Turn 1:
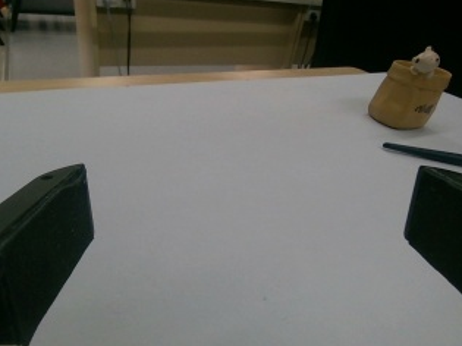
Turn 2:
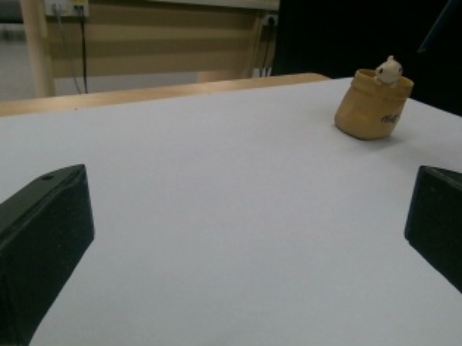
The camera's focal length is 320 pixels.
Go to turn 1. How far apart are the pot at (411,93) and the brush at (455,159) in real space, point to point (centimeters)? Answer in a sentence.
Measured point to point, the pot at (411,93) and the brush at (455,159) are 10.0cm apart.
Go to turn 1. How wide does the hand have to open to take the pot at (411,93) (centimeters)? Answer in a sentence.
From the image, the width of the pot at (411,93) is estimated at 7.4cm.
